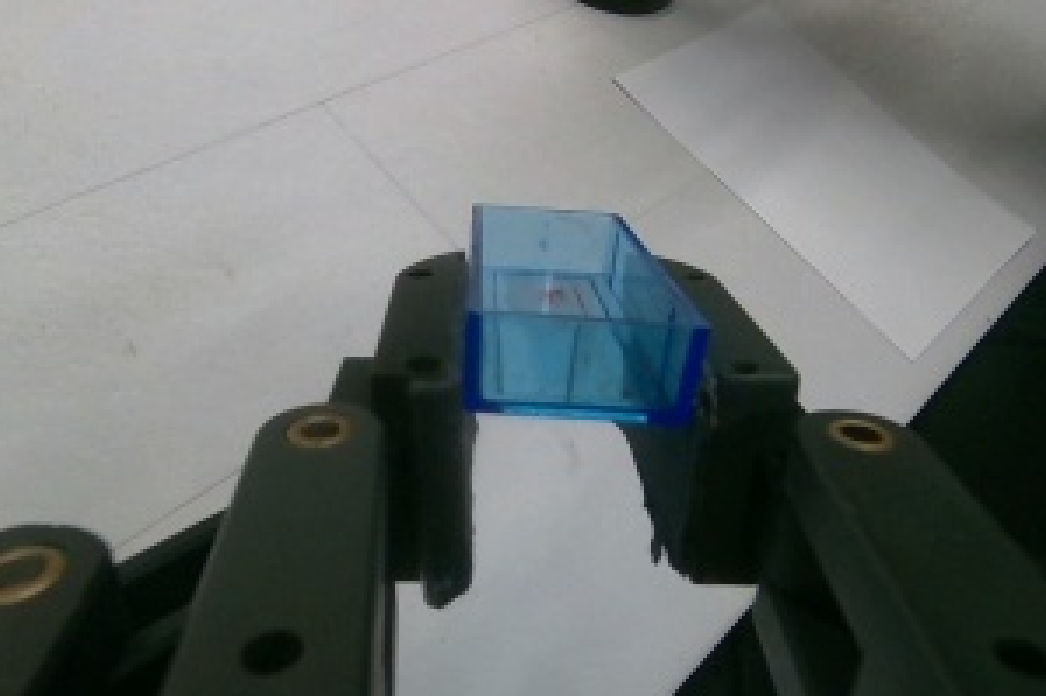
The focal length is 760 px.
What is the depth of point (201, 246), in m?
0.209
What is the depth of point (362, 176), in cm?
23.6
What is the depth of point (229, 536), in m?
0.065
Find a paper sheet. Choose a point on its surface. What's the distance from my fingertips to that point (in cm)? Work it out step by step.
Where the fingertips would meet: at (530, 359), depth ≈ 10.8 cm
Paper sheet: at (879, 215), depth ≈ 29.0 cm
Forward = object depth - fingertip depth = 29.0 - 10.8 = 18.2 cm
Right of the fingertips ≈ 14.2 cm
Down from the fingertips ≈ -6.3 cm
Distance = √(forward² + right² + down²) = √(18.2² + 14.2² + (-6.3)²) = 23.9 cm
